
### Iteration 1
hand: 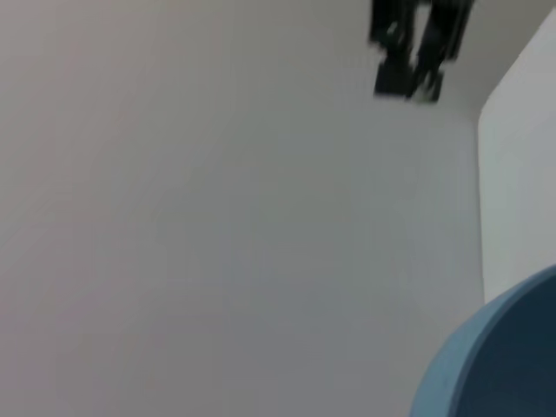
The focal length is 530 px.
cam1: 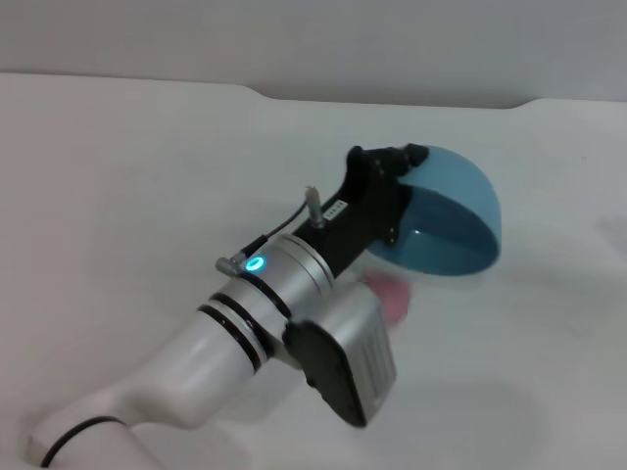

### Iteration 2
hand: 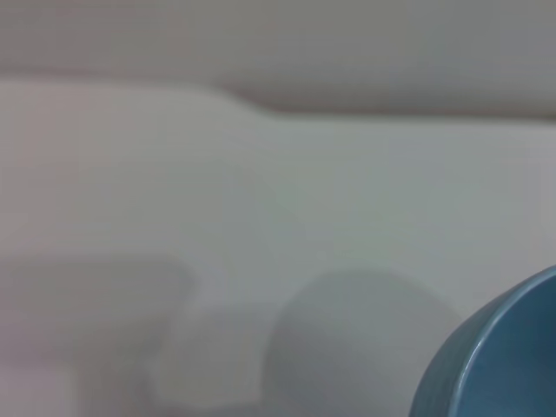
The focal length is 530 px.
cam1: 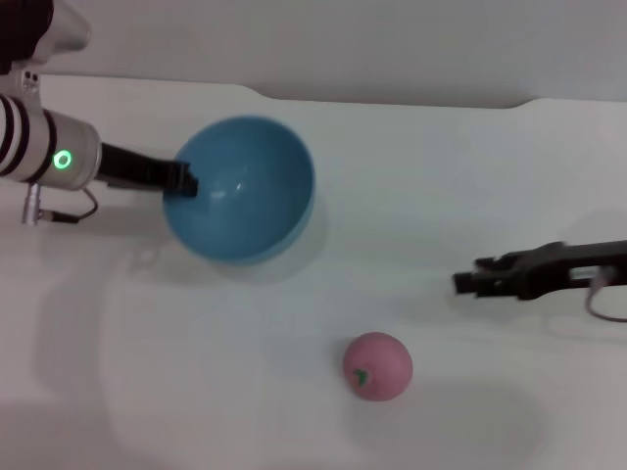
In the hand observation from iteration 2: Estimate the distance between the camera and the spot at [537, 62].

40.0 centimetres

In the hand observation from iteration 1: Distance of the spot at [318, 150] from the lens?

61.1 centimetres

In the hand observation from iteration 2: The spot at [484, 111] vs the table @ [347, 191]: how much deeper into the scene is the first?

8.6 centimetres

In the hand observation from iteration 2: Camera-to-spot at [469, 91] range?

41.3 centimetres

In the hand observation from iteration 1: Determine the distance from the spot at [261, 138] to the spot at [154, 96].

13.2 centimetres

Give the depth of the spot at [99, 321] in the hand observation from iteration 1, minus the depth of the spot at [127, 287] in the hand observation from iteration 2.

23.9 centimetres

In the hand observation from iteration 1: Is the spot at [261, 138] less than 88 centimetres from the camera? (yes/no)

yes

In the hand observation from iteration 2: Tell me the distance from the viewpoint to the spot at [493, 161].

43.8 centimetres

